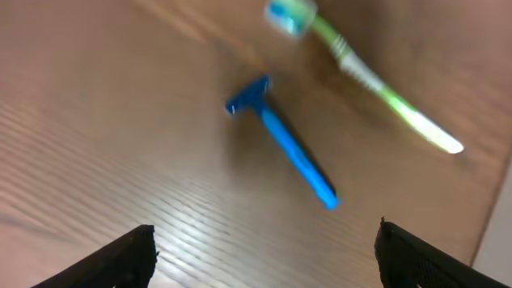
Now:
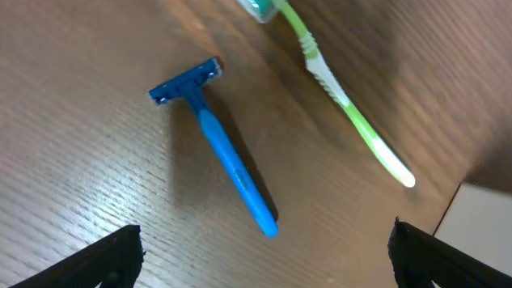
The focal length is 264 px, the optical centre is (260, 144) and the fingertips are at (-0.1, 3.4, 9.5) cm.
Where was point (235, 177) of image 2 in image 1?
[295, 159]
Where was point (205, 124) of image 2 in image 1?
[267, 120]
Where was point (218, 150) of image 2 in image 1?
[279, 138]
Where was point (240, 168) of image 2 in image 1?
[298, 151]
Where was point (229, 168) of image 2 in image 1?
[289, 152]
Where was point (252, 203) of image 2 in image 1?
[312, 178]
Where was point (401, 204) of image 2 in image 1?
[451, 170]
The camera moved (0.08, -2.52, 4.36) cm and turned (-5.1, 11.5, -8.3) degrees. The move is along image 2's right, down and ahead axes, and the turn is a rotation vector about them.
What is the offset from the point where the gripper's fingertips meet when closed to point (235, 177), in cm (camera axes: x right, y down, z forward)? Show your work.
In image 1: (295, 159)
Lens distortion: small
With the camera's turn undone = (295, 159) rotated by (5.1, -11.5, 8.3) degrees = (241, 136)
Shift in y = 136 − 177 = -41 px
Pixels from centre = 136 − 144 = -8 px
Depth = (focal length × move down − pixels from centre × move ahead) ÷ shift = (264 × (-2.52) − (-8) × 4.36) ÷ (-41) = (-665.28 − (-34.88)) ÷ (-41) = -630.4 ÷ (-41) = 15.4 cm
Right of the camera = (x − centre x) × depth ÷ focal length = (235 − 260) × 15.4 ÷ 264 = -1.5 cm
Down from the camera = (y − centre y) × depth ÷ focal length = (177 − 144) × 15.4 ÷ 264 = 1.9 cm
Offset = (right, down, depth) − fingertips = (-1.5, 1.9, 15.4) − (-0.1, 3.4, 9.5) = (-1.4, -1.5, 5.9) cm
Is that point where the fingertips would close? no
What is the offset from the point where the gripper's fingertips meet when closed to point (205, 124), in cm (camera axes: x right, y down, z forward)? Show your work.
In image 1: (267, 120)
Lens distortion: small
With the camera's turn undone = (267, 120) rotated by (5.1, -11.5, 8.3) degrees = (219, 93)
Shift in y = 93 − 124 = -31 px
Pixels from centre = 93 − 144 = -51 px
Depth = (focal length × move down − pixels from centre × move ahead) ÷ shift = (264 × (-2.52) − (-51) × 4.36) ÷ (-31) = (-665.28 − (-222.36)) ÷ (-31) = -442.92 ÷ (-31) = 14.3 cm
Right of the camera = (x − centre x) × depth ÷ focal length = (205 − 260) × 14.3 ÷ 264 = -3.0 cm
Down from the camera = (y − centre y) × depth ÷ focal length = (124 − 144) × 14.3 ÷ 264 = -1.1 cm
Offset = (right, down, depth) − fingertips = (-3.0, -1.1, 14.3) − (-0.1, 3.4, 9.5) = (-2.9, -4.5, 4.8) cm
Is that point where the fingertips would close? no
